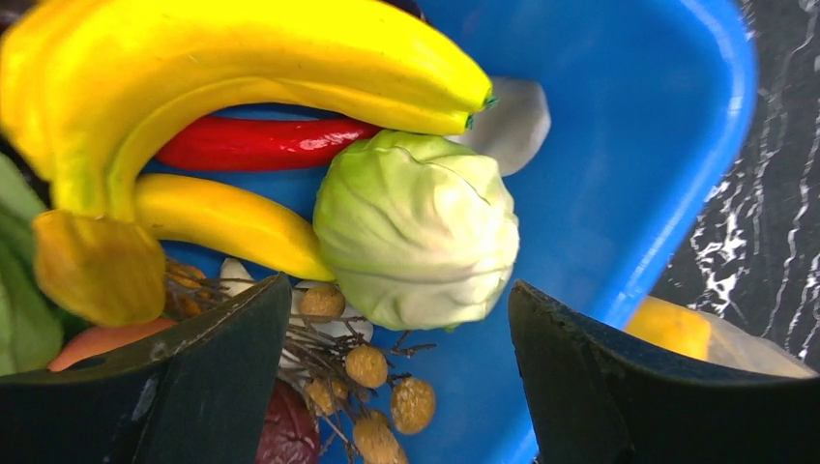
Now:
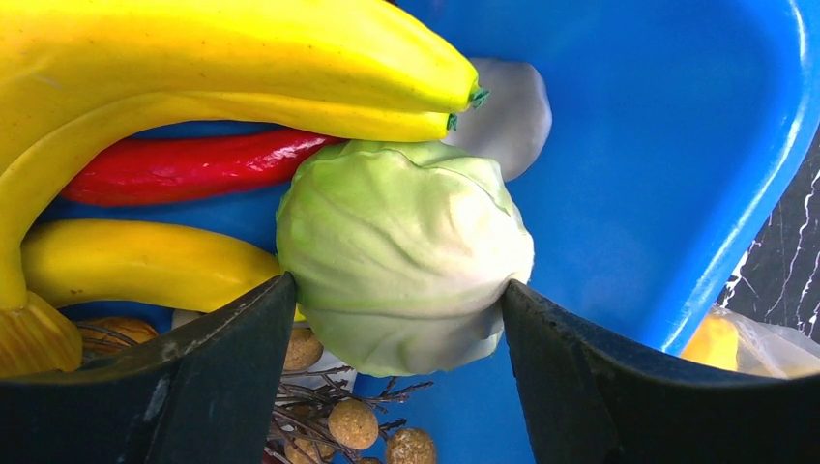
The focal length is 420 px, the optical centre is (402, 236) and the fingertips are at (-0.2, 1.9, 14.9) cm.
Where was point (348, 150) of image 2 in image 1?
[369, 145]
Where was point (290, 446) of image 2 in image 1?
[310, 385]
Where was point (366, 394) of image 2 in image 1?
[380, 345]
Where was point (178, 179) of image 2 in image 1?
[247, 150]
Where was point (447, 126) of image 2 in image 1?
[465, 124]
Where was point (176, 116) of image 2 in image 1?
[263, 96]
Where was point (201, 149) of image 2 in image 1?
[269, 128]
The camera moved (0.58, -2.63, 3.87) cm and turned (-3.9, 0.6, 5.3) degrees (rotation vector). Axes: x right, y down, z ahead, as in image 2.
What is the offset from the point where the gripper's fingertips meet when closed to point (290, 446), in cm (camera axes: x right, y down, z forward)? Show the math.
In image 1: (310, 385)
Lens distortion: small
Without the rotation = (310, 385) rotated by (3.9, -0.6, -5.3) degrees = (320, 362)
Disparity in y = 362 - 446 = -84 px
Pixels from centre = 362 - 236 = 126 px
Depth = (focal length * move down - pixels from centre * move ahead) / disparity = (420 * (-2.63) - 126 * 3.87) / (-84) = (-1104.6 - 487.62) / (-84) = -1592.22 / (-84) = 19.0 cm
Right of the camera ≈ -5.1 cm
Down from the camera ≈ 9.7 cm
From the fingertips = (right, down, depth) - fingertips = (-5.1, 9.7, 19.0) - (-0.2, 1.9, 14.9) = (-4.9, 7.8, 4.1) cm
Would the fingertips close on that exact spot? no
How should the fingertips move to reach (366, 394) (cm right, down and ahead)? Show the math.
In image 1: (380, 345)
Lens distortion: small
Without the rotation = (380, 345) rotated by (3.9, -0.6, -5.3) degrees = (385, 317)
Disparity in y = 317 - 394 = -77 px
Pixels from centre = 317 - 236 = 81 px
Depth = (focal length * move down - pixels from centre * move ahead) / disparity = (420 * (-2.63) - 81 * 3.87) / (-77) = (-1104.6 - 313.47) / (-77) = -1418.07 / (-77) = 18.4 cm
Right of the camera = (x - centre x) * depth / focal length = (366 - 402) * 18.4 / 420 = -1.6 cm
Down from the camera = (y - centre y) * depth / focal length = (394 - 236) * 18.4 / 420 = 6.9 cm
From the fingertips = (right, down, depth) - fingertips = (-1.6, 6.9, 18.4) - (-0.2, 1.9, 14.9) = (-1.4, 5.0, 3.5) cm
Would the fingertips close on that exact spot? no
